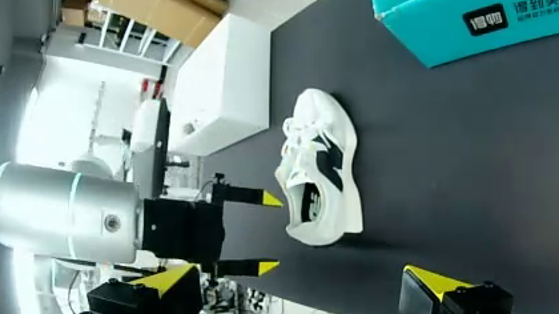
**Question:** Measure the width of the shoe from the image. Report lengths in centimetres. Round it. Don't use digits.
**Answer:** thirteen centimetres

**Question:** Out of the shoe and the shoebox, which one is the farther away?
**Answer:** the shoe

